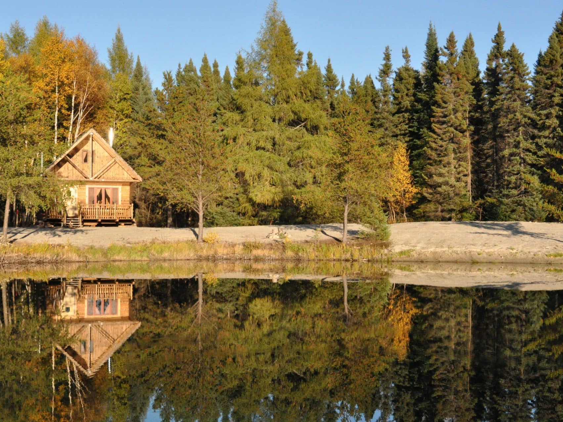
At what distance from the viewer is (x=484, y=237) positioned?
113ft

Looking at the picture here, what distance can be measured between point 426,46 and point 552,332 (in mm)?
55499

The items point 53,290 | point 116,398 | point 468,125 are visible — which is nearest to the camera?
point 116,398

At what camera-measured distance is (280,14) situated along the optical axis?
48757 mm

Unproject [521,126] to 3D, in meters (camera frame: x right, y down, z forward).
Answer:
(19.27, -6.79, 48.76)

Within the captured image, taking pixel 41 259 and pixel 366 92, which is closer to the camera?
pixel 41 259

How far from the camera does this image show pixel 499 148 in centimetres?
5338

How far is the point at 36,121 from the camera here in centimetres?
3420

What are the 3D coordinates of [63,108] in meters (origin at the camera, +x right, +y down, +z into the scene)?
(-18.75, -8.83, 51.33)

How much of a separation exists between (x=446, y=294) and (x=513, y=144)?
106 feet

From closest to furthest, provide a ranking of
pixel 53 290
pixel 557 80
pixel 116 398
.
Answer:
pixel 116 398 < pixel 53 290 < pixel 557 80

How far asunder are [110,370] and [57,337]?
11.9 feet

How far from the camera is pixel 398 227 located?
126 feet

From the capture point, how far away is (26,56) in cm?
5394

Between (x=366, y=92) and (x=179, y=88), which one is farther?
(x=366, y=92)

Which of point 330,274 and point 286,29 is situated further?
point 286,29

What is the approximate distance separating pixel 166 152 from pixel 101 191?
8.91 meters

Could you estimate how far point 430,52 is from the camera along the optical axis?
64.2 meters

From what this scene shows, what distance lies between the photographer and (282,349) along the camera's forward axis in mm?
13870

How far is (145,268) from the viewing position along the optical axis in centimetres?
2878

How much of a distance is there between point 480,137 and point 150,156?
30332mm

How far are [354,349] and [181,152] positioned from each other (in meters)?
23.0

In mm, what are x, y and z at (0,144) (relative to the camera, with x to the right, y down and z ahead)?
(-14282, -3367, 30292)
